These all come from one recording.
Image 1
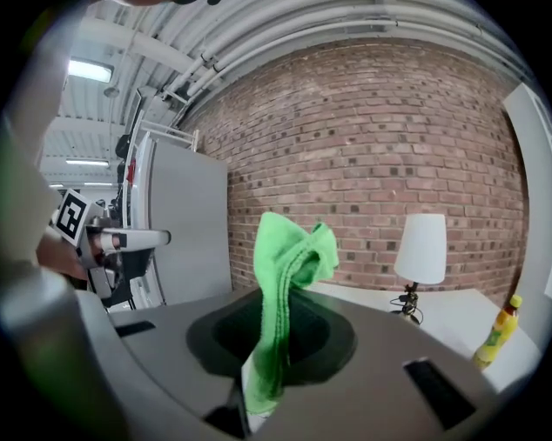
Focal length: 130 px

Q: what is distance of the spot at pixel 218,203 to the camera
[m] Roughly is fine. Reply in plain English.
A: The depth is 0.83 m.
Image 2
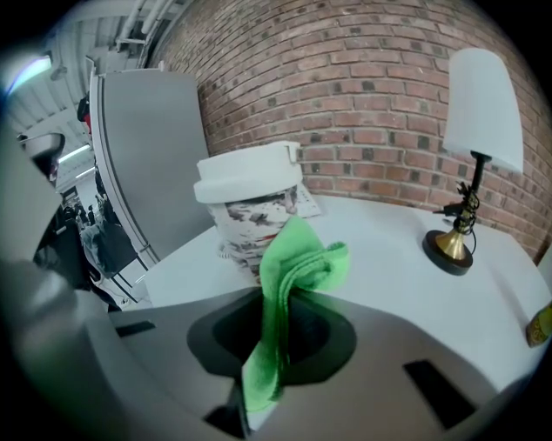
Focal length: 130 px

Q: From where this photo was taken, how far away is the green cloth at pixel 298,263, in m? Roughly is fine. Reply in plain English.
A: Close to 0.09 m.
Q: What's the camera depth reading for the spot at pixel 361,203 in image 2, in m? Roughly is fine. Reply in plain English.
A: 0.43 m, roughly.
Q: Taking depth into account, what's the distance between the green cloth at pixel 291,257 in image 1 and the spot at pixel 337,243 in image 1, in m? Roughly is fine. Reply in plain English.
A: It comes to 0.62 m.
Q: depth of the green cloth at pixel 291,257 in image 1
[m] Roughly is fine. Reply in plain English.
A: I'd say 0.10 m.
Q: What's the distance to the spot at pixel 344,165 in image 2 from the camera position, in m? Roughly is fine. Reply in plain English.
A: Looks like 0.44 m.
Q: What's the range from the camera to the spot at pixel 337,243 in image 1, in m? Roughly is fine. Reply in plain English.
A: 0.63 m or so.
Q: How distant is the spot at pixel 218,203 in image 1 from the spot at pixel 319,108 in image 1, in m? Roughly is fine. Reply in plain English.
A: I'd say 0.87 m.
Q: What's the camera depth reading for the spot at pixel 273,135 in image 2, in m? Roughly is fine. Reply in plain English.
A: I'd say 0.51 m.
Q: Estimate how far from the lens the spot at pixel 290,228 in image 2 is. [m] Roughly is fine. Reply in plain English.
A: It's about 0.11 m away.
